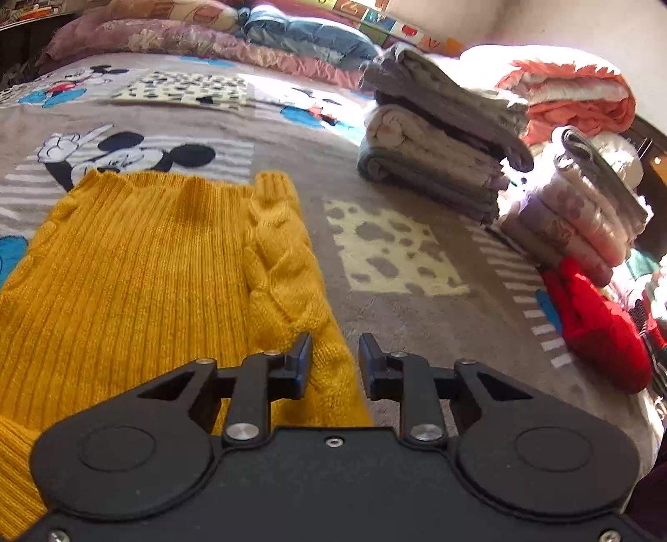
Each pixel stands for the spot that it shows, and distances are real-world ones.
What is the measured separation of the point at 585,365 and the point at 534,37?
1773 millimetres

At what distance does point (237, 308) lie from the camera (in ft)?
0.56

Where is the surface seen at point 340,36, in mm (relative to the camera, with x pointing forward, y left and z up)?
(934, -20, 878)

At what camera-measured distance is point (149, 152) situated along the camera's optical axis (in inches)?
11.15

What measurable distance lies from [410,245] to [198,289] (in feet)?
0.73

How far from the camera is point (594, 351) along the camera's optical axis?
0.26 m

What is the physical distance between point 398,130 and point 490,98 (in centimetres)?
15.4

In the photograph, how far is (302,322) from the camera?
16.5 centimetres

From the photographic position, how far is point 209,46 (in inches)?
30.86

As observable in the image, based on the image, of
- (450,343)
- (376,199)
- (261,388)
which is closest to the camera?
(261,388)

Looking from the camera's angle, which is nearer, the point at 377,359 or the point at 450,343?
the point at 377,359

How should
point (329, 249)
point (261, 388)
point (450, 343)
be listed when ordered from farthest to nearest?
point (329, 249)
point (450, 343)
point (261, 388)

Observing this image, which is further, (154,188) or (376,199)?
(376,199)

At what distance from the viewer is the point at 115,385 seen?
0.11 meters

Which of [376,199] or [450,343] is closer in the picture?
[450,343]

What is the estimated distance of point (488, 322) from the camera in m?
0.27

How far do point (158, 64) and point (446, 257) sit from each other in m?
0.89

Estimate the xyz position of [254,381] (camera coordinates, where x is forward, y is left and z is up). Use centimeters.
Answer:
(8.1, 2.3, -3.1)

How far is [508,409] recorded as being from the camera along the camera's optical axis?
0.06 metres

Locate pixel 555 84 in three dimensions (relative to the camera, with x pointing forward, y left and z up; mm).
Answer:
(625, -656, 549)

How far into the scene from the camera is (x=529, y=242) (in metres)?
0.44

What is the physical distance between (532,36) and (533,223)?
1.57 metres

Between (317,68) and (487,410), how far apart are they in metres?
1.16
